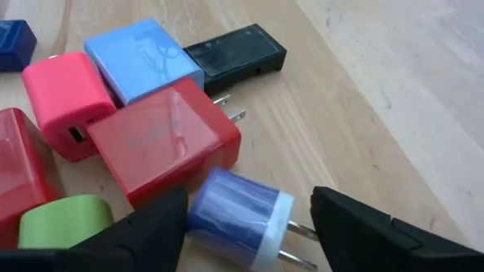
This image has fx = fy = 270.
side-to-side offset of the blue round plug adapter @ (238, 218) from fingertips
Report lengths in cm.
Left 0.5 cm.

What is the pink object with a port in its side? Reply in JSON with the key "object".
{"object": "USB charger"}

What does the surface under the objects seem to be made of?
It seems to be made of wood.

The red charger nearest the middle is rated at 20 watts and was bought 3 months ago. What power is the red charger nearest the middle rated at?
It is rated at 20 watts.

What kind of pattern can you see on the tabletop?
The tabletop has a light wood grain pattern.

